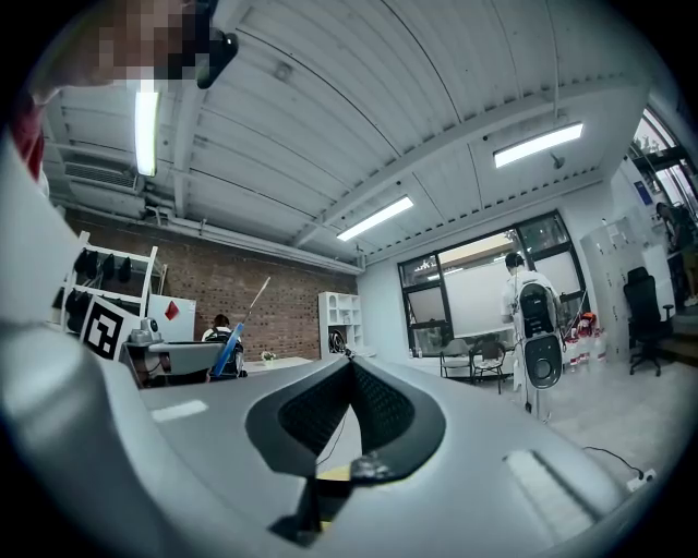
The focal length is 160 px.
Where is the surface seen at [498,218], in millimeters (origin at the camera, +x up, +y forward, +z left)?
(1038, 2239, -2619)

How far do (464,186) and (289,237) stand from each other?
9.630 feet

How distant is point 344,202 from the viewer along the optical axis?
6.598 ft

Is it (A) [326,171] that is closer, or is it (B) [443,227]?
(A) [326,171]

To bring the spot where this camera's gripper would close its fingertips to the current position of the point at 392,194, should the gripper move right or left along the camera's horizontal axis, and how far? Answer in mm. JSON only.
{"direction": "right", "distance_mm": 565}

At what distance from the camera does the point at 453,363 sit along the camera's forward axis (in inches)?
83.04

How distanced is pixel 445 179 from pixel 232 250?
10.557ft

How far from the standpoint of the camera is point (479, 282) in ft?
8.267

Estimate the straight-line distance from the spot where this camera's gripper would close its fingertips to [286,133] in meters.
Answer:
1.804

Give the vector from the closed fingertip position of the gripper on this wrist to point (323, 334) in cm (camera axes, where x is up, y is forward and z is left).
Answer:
(-99.3, 280.4, 49.4)

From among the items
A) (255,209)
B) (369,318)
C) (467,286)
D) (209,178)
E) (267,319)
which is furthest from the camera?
(369,318)

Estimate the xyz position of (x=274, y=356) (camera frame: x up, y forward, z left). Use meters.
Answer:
(-1.040, 1.911, 0.993)

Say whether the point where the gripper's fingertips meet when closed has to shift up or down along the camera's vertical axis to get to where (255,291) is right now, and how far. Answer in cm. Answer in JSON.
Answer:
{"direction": "down", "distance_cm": 17.4}

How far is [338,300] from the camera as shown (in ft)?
10.668

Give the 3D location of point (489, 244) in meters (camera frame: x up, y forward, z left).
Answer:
(0.589, 2.444, -2.507)

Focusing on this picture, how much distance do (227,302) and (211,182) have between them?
1.594m

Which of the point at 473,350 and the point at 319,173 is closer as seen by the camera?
the point at 319,173

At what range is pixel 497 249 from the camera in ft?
7.657

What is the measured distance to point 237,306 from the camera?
2.122 m

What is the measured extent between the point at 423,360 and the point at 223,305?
3536mm

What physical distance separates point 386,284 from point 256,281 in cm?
261.0

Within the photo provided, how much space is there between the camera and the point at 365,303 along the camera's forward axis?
153.98 inches

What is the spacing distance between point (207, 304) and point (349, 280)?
2.936 meters

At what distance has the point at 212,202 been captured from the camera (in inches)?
68.37

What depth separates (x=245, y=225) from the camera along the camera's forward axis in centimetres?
237.4

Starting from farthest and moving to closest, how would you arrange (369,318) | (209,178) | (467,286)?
1. (369,318)
2. (467,286)
3. (209,178)

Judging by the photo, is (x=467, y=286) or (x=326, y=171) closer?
(x=326, y=171)
